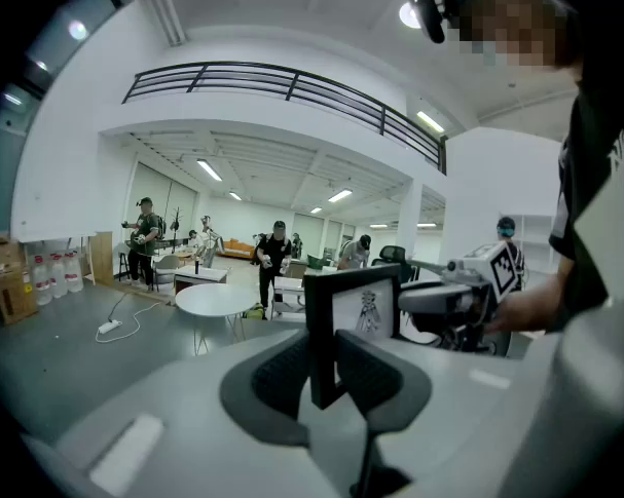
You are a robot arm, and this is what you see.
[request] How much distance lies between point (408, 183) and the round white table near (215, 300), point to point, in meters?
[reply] Roughly 2.99 m.
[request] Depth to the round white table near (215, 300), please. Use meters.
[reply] Somewhere near 0.84 m.
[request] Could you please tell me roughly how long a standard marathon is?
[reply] A standard marathon is about 42.2 kilometres long.
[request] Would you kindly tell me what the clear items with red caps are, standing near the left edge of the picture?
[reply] Plastic bottles.
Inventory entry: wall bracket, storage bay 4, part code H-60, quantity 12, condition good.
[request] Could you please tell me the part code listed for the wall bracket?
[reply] H-60.
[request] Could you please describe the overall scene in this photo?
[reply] This is a wide-angle view of a bright, white-walled indoor space with an upper level edged by a dark railing. Several people are standing around the room near tables and equipment, while a dark gripper in the foreground holds a black-framed item.
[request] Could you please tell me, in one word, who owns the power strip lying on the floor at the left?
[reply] Unknown.
